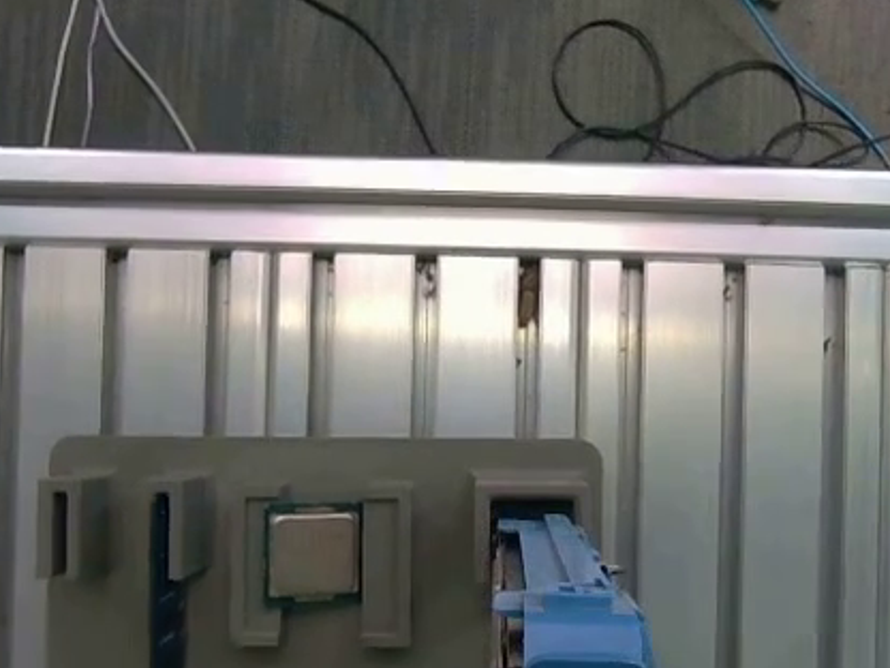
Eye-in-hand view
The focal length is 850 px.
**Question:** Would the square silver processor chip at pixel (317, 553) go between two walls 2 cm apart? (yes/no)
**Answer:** no

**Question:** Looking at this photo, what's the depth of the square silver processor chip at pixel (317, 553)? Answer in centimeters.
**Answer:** 30.8 cm

